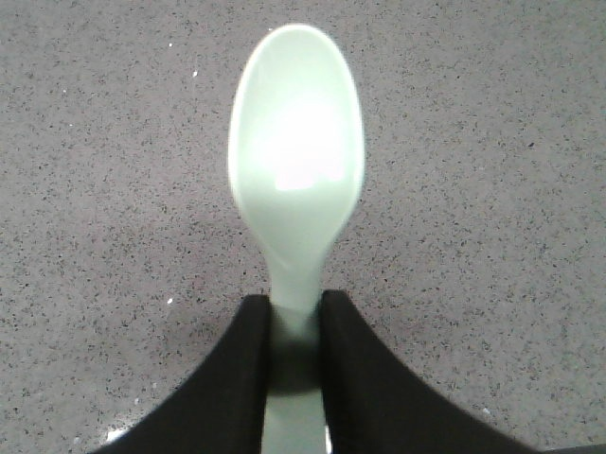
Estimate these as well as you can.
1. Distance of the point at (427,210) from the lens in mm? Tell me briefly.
398 millimetres.
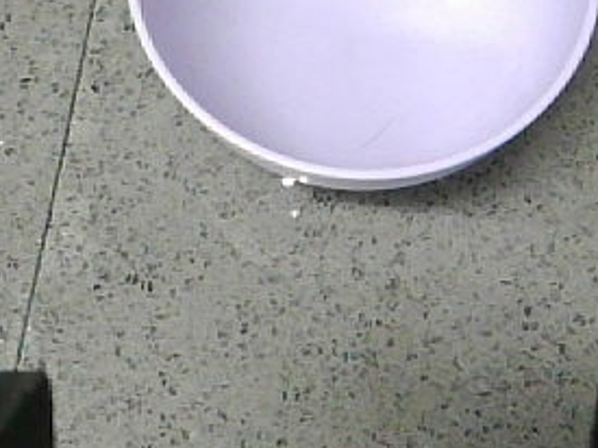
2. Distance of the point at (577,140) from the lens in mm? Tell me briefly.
344 millimetres.
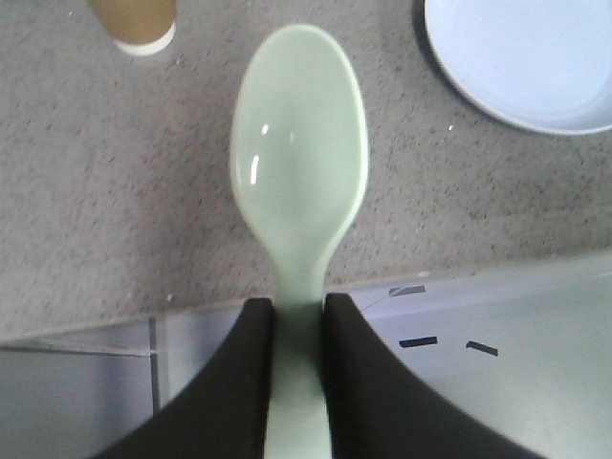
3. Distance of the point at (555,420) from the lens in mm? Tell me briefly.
1041 millimetres.
